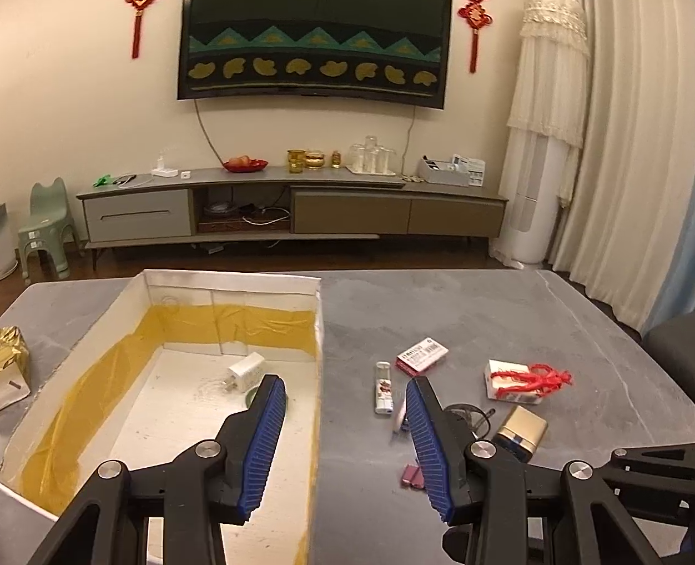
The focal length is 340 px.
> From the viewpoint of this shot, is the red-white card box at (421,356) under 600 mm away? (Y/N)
Y
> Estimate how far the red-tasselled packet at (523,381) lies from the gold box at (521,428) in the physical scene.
107 mm
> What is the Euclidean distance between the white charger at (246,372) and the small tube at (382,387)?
159 mm
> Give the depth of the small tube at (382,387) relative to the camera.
387 mm
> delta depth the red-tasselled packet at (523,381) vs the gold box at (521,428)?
93 mm
